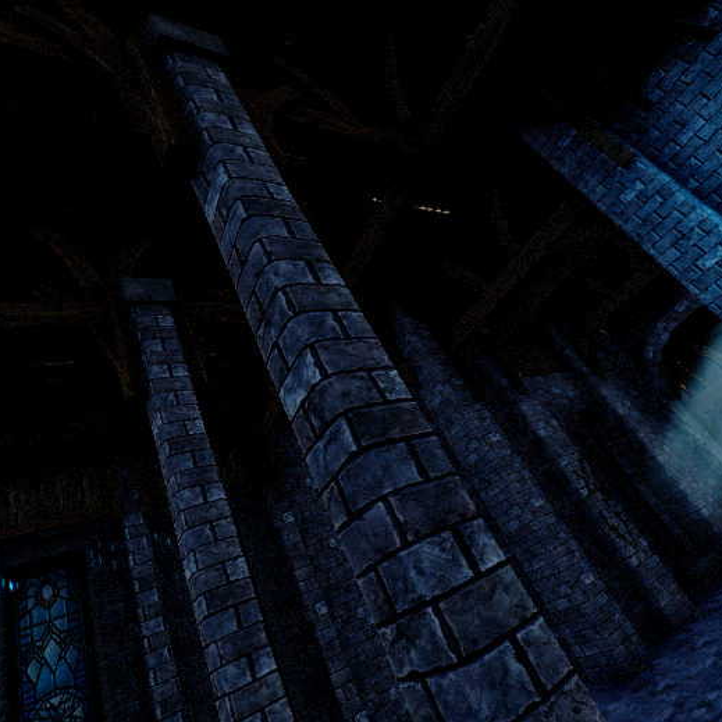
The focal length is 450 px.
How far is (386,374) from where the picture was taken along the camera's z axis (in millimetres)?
2260

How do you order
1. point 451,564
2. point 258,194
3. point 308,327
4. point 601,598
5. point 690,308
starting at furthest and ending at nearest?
point 690,308 > point 601,598 > point 258,194 > point 308,327 > point 451,564

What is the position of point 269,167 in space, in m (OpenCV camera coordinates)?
(-0.66, -1.37, 3.14)

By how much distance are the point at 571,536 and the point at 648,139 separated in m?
6.95

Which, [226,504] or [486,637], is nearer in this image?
[486,637]

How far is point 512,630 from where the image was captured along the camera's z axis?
166cm

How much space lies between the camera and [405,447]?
200 cm

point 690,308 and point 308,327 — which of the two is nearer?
point 308,327

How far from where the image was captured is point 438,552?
68.3 inches

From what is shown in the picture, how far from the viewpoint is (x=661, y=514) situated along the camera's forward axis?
11361 millimetres

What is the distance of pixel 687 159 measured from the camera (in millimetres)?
6713

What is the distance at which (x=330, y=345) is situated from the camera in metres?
2.21

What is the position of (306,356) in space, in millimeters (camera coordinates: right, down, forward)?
(-277, -19, 2183)

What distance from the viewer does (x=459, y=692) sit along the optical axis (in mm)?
1523

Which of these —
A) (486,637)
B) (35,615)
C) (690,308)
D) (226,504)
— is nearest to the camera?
(486,637)

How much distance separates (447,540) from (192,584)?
132 inches

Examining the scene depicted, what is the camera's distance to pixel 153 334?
18.0 ft

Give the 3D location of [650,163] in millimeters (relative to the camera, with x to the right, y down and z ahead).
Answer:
(4188, -2879, 6883)

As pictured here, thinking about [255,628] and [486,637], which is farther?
[255,628]

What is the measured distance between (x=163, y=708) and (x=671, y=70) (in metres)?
12.3

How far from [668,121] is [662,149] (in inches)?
14.7

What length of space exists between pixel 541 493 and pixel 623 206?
18.0ft

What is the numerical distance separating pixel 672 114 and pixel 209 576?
856 centimetres
